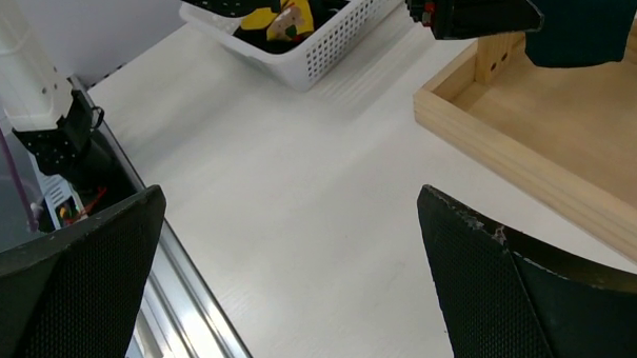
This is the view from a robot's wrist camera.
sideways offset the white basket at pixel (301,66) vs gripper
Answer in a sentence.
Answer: Relative to the jaws, the side-to-side position of the white basket is 0.7 cm to the right.
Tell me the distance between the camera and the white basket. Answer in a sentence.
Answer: The camera's distance to the white basket comes out to 53.9 cm.
